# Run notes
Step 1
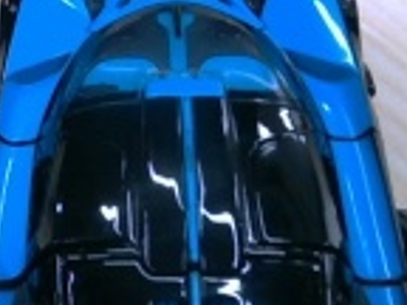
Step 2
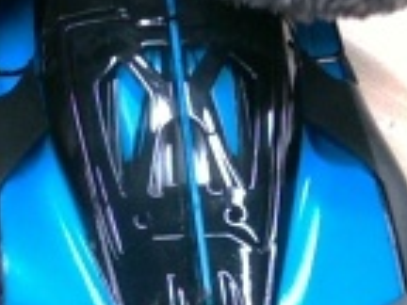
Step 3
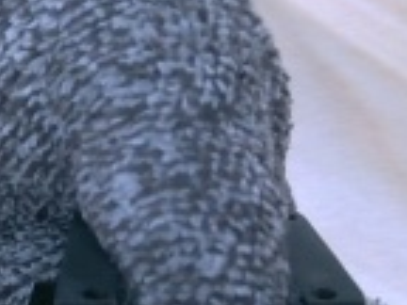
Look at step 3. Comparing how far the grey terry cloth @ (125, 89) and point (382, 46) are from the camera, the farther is point (382, 46).
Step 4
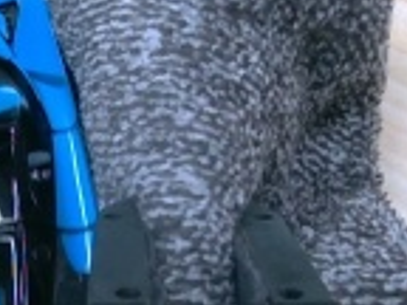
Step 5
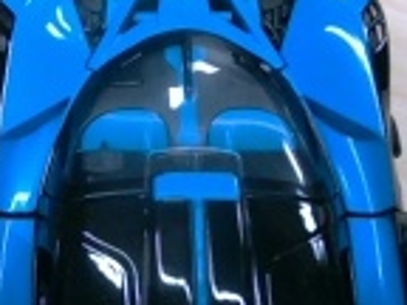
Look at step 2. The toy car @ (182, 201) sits 3 inches from the camera.
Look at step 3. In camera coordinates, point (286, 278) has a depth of 3 inches.
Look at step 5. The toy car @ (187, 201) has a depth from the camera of 3 inches.
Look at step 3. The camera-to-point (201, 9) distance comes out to 3 inches.
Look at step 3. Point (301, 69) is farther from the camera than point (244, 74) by 2 inches.
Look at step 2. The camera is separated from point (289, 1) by 4 inches.
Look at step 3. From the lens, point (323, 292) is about 3 inches away.
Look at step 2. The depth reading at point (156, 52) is 3 inches.
